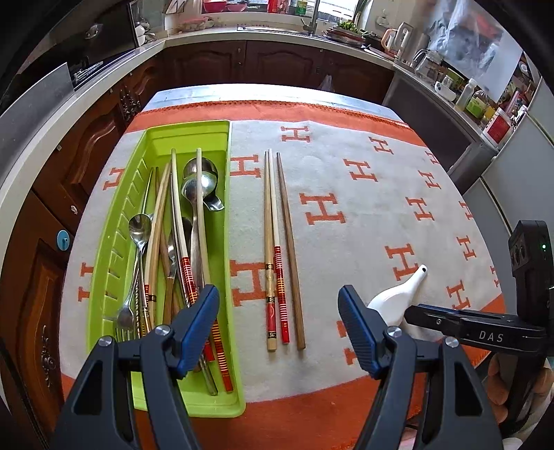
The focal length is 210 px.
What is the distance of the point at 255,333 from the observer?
16.4cm

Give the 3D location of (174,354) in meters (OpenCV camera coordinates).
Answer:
(-0.039, 0.046, 0.065)

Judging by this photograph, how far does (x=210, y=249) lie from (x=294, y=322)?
10.1 centimetres

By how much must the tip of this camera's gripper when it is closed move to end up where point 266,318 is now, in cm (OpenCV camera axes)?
(-0.7, 3.6, 4.1)

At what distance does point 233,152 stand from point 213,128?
1.79 inches

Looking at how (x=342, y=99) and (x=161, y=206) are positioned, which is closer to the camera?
(x=161, y=206)

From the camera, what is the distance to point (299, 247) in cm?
21.1

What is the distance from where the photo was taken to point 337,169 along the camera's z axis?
282 mm

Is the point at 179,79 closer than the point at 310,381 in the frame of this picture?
No

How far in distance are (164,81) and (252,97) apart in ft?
2.014

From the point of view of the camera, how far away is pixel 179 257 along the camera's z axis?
17.2 centimetres

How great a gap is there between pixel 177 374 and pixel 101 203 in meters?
0.253

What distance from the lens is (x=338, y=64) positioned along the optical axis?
0.719m

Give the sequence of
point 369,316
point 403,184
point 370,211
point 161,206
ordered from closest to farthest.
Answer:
point 369,316, point 161,206, point 370,211, point 403,184

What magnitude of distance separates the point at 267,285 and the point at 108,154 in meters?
0.512

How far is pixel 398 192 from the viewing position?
0.281 m

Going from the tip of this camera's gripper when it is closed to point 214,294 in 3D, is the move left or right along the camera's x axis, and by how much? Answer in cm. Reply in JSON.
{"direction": "left", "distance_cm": 3.3}

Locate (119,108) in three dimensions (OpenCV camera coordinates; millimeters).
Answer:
(-419, -340, 376)

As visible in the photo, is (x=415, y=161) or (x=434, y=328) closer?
(x=434, y=328)

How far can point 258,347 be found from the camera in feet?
0.516

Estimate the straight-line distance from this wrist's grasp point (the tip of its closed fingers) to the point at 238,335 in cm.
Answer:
6.5

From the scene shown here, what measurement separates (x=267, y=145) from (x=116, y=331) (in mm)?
288

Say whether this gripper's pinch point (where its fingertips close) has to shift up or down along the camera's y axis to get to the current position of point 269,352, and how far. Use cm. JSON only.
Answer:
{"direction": "down", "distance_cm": 6.2}

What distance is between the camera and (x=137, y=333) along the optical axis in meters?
0.134

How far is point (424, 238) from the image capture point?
0.244 metres

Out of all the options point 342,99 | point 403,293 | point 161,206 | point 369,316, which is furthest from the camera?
point 342,99

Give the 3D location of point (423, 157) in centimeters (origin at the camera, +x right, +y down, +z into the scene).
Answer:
(32.5, -17.0, 36.4)
